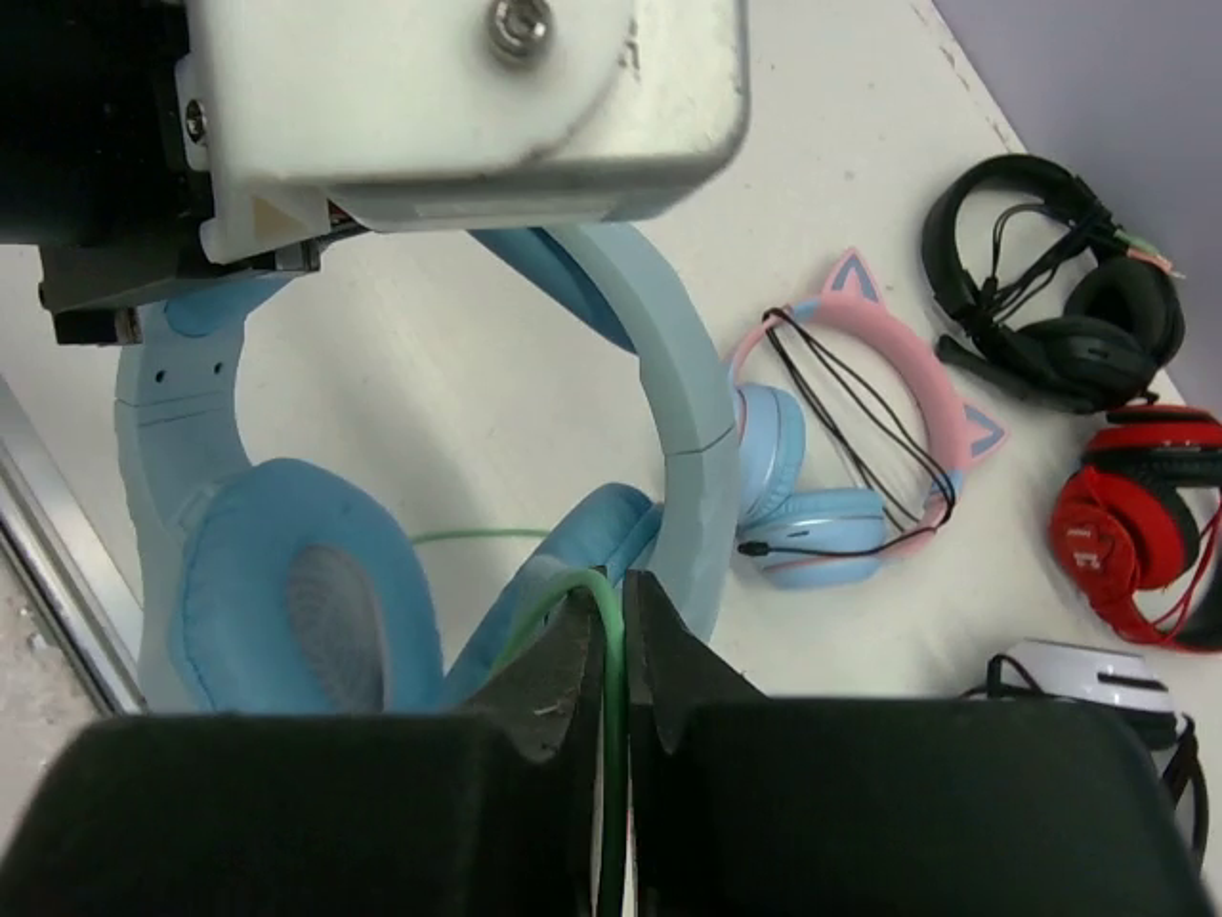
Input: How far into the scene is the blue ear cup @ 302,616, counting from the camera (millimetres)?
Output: 226 millimetres
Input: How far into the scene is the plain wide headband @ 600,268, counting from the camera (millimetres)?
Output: 165 millimetres
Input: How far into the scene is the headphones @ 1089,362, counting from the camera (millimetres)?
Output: 494 millimetres
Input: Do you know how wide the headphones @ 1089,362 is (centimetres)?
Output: 19.3 centimetres
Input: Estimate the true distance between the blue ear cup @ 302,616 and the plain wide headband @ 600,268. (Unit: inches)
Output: 5.6 inches
